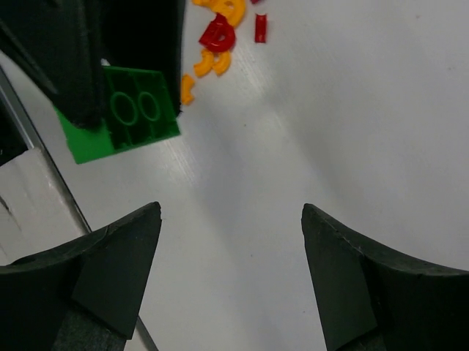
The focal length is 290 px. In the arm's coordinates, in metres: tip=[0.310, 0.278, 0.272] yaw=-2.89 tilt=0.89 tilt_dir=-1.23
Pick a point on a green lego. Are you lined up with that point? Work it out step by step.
Green lego: at (139, 118)
Spot straight below the gripper: (258, 188)
Error right in the picture ≈ -0.034 m
Error up in the picture ≈ 0.042 m
Picture right, in the arm's axes = (cos(yaw), sin(yaw)) = (cos(-2.89), sin(-2.89)) = (-0.969, -0.249)
Picture up, in the arm's axes = (-sin(yaw), cos(yaw)) = (0.249, -0.969)
Move = error right × picture right + error up × picture up = -0.034 × (-0.969, -0.249) + 0.042 × (0.249, -0.969) = (0.043, -0.032) m
Goal = tip + move = (0.310, 0.278) + (0.043, -0.032) = (0.353, 0.246) m
Distance to move = √(0.043² + (-0.032)²) = 0.054 m
Lined up (within 0.02 m)? 0.054 ≥ 0.02, so no
